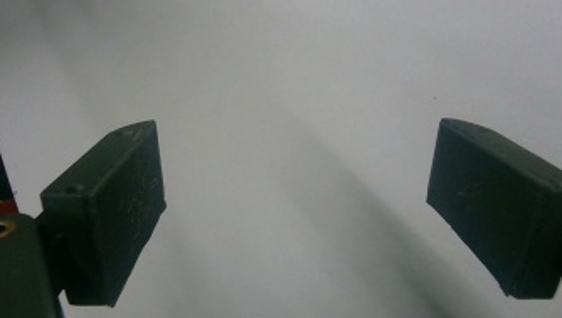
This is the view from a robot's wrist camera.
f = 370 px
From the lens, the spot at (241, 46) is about 20.7 centimetres away.
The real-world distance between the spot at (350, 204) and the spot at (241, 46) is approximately 11.4 centimetres.
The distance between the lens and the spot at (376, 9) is 19.4 centimetres.
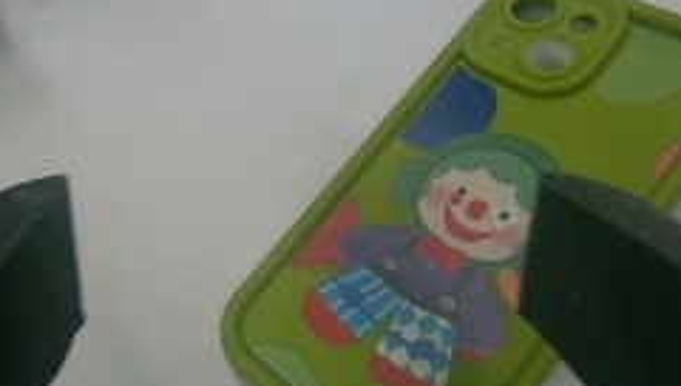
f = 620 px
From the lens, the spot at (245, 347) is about 16.3 centimetres away.
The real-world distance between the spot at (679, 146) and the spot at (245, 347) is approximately 12.3 centimetres.
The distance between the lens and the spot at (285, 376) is 15.8 centimetres.
